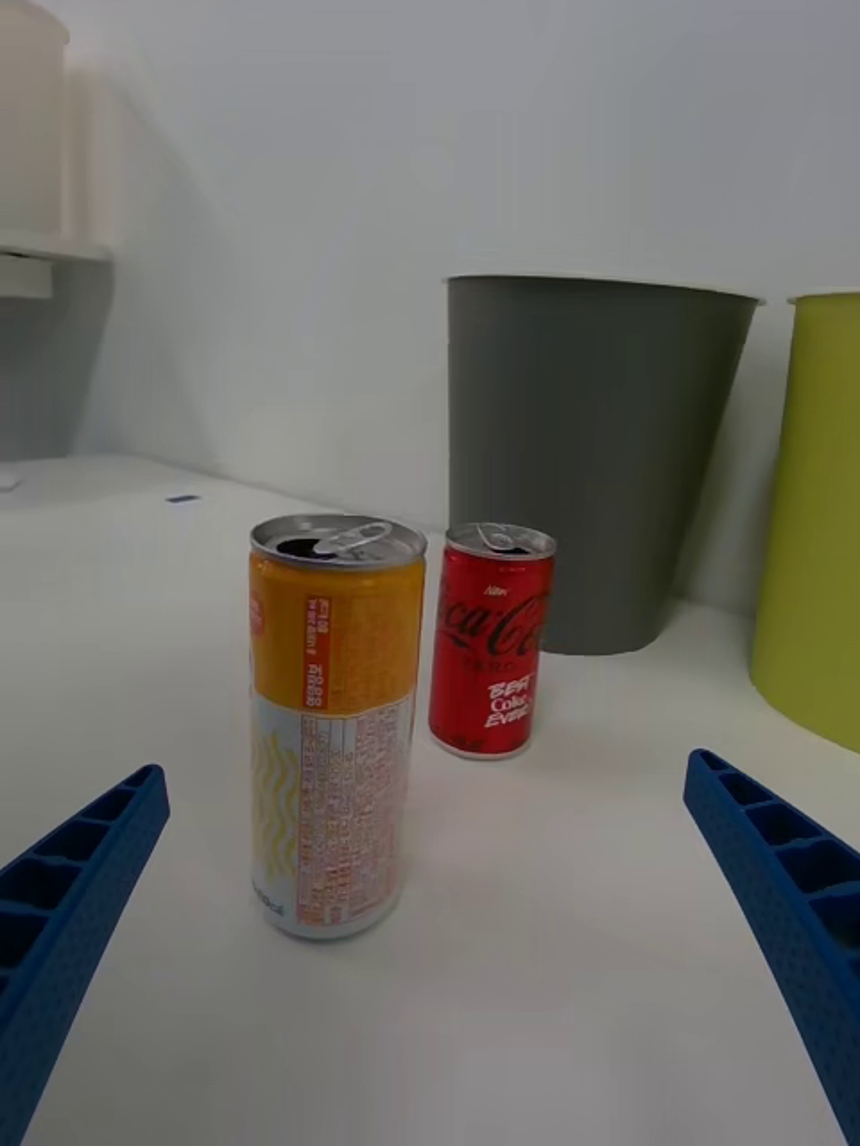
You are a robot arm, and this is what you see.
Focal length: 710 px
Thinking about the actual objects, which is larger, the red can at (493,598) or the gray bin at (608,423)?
The gray bin
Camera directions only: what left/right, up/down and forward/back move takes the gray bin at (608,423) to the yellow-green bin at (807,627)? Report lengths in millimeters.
Right 104mm, down 115mm and back 20mm
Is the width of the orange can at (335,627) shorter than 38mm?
Nope
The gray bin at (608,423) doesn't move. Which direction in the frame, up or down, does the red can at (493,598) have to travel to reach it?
Up
